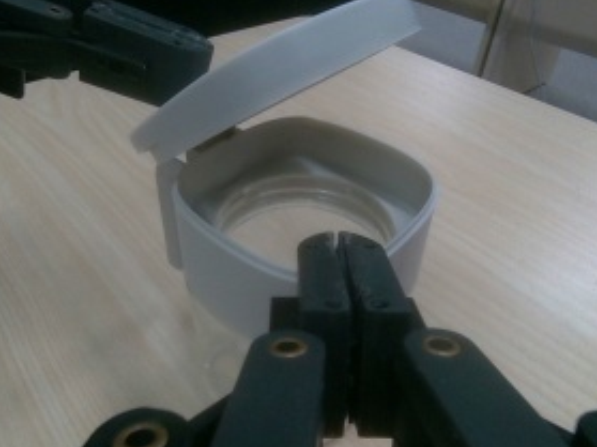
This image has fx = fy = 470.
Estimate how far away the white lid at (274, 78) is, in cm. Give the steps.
Physical size: about 1.2 cm
Opposite edges: (258, 46), (284, 97)
Apparent size = sqrt((284 - 258)^2 + (97 - 46)^2) = 57 px
Distance = focal length * physical size / apparent size = 470 * 1.2 / 57 = 9.9 cm
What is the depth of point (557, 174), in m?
0.344
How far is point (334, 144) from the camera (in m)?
0.172
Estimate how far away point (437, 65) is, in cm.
48.9
